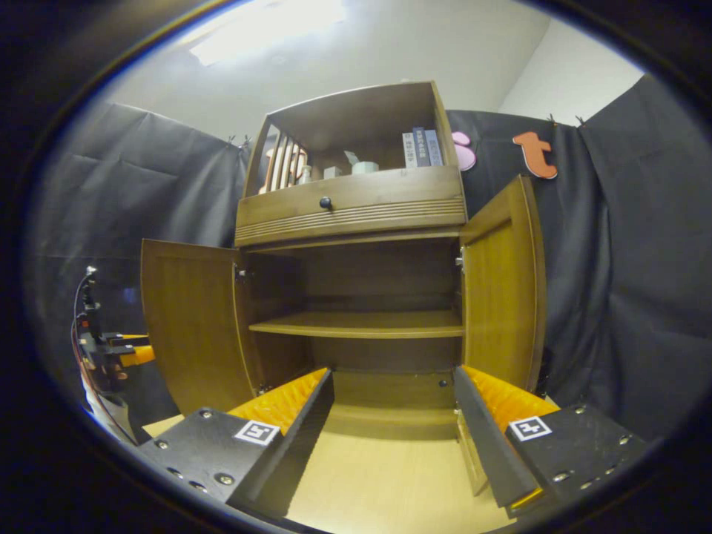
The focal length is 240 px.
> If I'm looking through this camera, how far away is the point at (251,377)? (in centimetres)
The camera sees the point at (251,377) at a depth of 47.3 centimetres.
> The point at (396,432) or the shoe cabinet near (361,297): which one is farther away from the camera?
Between the point at (396,432) and the shoe cabinet near (361,297), the greater distance from the camera belongs to the shoe cabinet near (361,297).
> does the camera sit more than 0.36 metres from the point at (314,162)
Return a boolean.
True
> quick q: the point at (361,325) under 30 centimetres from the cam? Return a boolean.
False
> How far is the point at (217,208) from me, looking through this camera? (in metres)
The z-distance from the camera to the point at (217,208) is 0.767 metres.
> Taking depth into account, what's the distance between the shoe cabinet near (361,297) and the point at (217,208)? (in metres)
The 3D distance between the shoe cabinet near (361,297) and the point at (217,208) comes to 0.663 metres.
